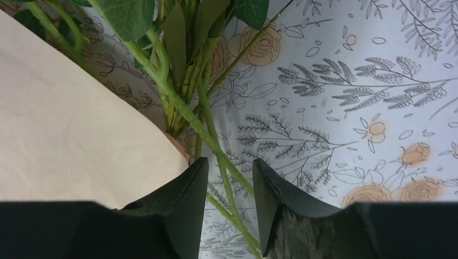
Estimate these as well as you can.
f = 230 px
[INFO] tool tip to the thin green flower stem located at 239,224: 9.8 cm
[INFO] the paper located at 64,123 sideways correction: left: 13.7 cm
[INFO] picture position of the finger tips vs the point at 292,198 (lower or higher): higher
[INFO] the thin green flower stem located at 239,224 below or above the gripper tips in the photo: below
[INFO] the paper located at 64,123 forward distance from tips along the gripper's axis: 4.6 cm
